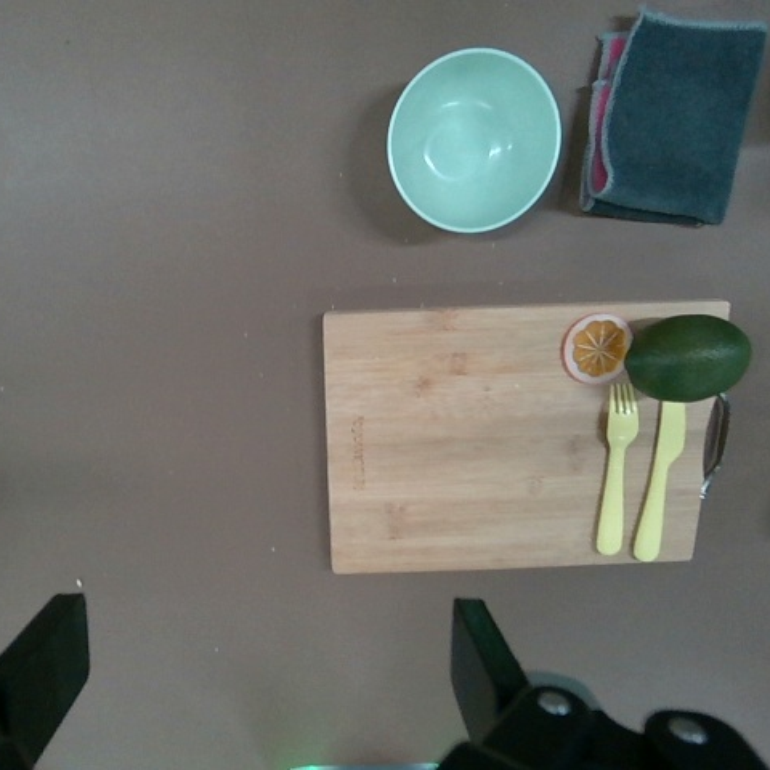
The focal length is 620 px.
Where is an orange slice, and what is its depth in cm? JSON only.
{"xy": [595, 344], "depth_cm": 50.0}
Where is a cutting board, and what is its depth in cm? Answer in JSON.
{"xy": [467, 441], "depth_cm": 52.9}
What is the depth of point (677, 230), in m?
0.492
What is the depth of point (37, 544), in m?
0.575
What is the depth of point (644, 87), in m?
0.446
